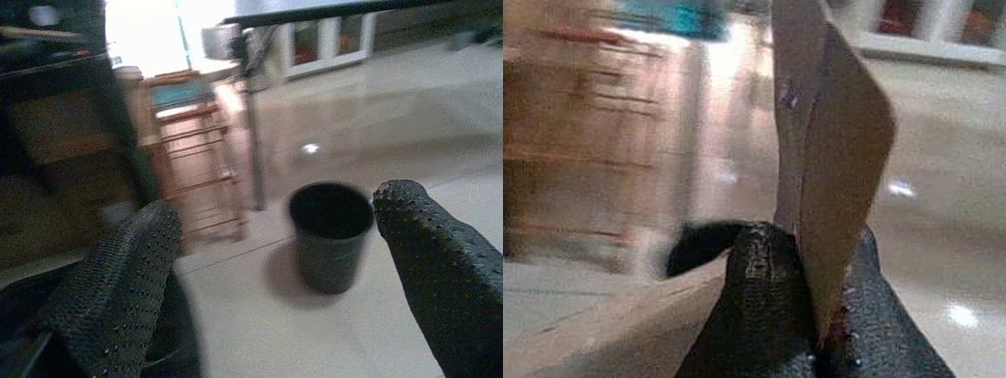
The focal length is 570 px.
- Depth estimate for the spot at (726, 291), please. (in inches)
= 2.8
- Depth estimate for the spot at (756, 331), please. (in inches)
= 2.5
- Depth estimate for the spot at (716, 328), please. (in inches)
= 2.6
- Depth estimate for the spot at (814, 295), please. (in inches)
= 2.7
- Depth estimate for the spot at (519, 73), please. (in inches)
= 37.1
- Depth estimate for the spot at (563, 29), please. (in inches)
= 37.3
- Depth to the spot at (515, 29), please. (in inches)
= 37.4
